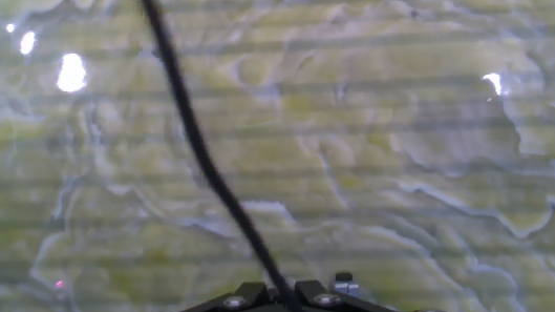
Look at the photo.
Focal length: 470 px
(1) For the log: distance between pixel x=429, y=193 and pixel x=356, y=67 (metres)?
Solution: 0.137
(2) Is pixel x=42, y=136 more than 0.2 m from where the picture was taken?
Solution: yep
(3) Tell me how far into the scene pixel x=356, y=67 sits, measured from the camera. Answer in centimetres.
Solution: 43.8
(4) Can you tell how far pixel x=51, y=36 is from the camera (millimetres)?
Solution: 455
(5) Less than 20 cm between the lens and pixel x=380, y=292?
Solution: nope
